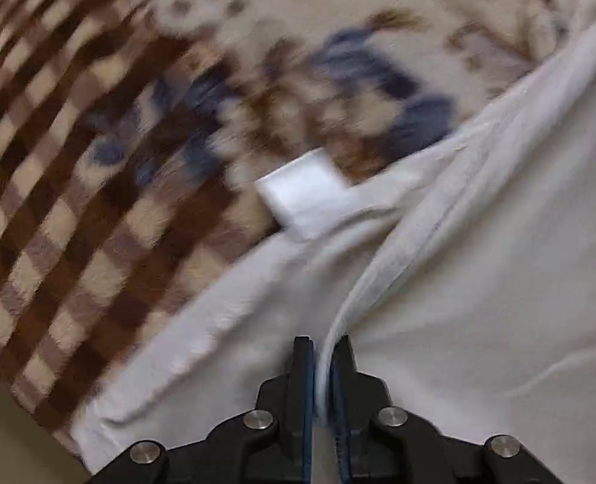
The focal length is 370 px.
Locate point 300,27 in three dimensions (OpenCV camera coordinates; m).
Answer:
(0.000, -0.095, 0.139)

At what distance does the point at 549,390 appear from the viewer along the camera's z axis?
12.6 cm

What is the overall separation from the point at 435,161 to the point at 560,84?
8.7 cm

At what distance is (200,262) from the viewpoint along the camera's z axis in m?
0.13

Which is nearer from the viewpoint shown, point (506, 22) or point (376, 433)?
point (376, 433)

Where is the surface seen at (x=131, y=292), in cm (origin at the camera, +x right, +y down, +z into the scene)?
(-6.3, 1.9, 12.5)

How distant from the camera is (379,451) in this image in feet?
0.22

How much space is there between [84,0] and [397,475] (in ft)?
0.73

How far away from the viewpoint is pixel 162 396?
121 mm

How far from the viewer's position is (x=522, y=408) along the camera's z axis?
0.12 meters

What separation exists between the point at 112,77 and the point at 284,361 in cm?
13.6

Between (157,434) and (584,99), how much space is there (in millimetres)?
257

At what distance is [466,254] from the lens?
5.05 inches

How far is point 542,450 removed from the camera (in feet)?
0.40

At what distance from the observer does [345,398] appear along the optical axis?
3.35 inches

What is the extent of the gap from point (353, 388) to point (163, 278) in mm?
78

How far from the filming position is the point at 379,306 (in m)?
0.12

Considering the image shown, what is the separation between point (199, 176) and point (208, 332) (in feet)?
0.19

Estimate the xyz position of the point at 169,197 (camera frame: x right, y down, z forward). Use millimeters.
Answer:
(-48, -17, 129)

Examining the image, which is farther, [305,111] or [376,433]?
[305,111]
